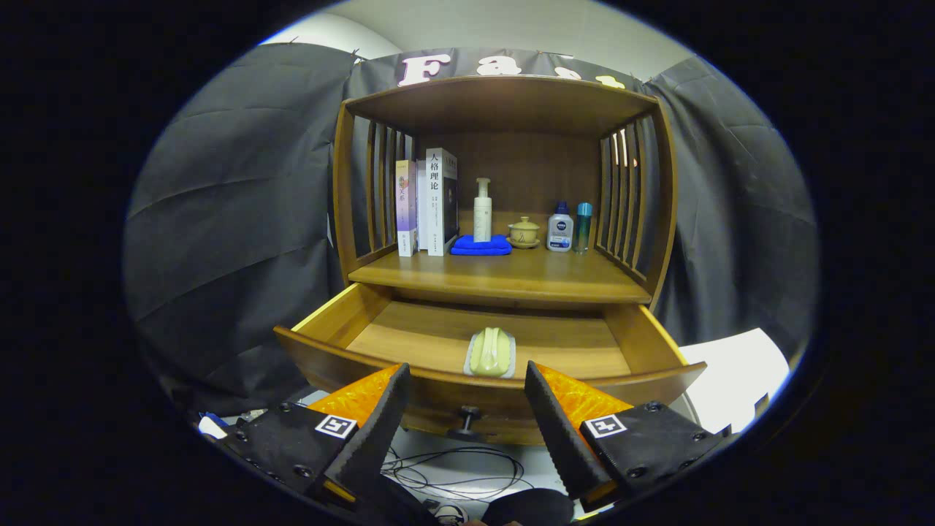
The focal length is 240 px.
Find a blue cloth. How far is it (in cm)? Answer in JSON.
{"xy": [494, 247], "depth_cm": 52.4}
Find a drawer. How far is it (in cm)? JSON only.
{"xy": [375, 329], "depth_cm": 42.2}
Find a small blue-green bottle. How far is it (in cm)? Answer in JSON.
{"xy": [582, 223], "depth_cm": 53.2}
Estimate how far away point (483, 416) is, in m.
0.19
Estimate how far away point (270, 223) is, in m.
0.64
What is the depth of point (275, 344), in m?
0.66
